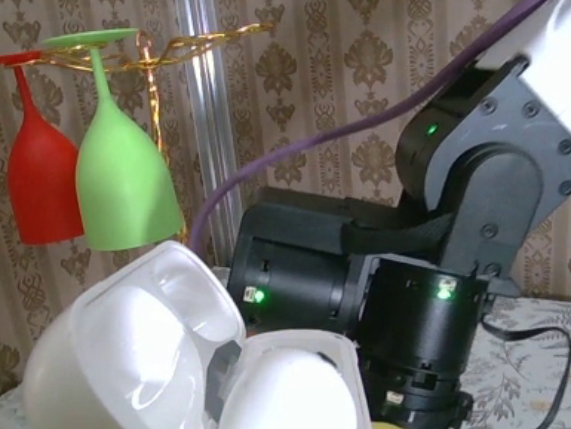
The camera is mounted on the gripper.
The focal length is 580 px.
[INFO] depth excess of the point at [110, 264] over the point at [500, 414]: 0.277m
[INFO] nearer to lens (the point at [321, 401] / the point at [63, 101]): The point at [321, 401]
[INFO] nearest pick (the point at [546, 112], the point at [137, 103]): The point at [546, 112]
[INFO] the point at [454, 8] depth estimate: 0.703m
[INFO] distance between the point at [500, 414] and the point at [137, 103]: 0.590m
